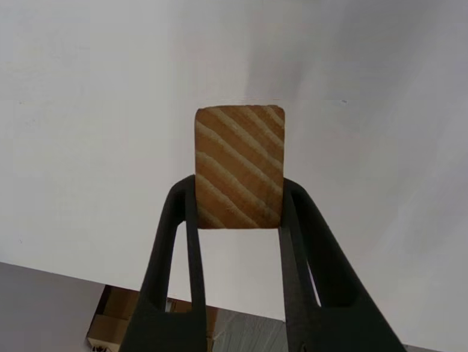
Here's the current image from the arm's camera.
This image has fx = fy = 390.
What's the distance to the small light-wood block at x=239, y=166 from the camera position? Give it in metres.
The camera sees the small light-wood block at x=239, y=166 at a depth of 0.109 m.
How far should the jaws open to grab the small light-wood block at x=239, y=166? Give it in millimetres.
The true width of the small light-wood block at x=239, y=166 is 25 mm.
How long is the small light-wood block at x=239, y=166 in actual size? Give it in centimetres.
Measured along its longest side, the small light-wood block at x=239, y=166 is about 3.5 cm.
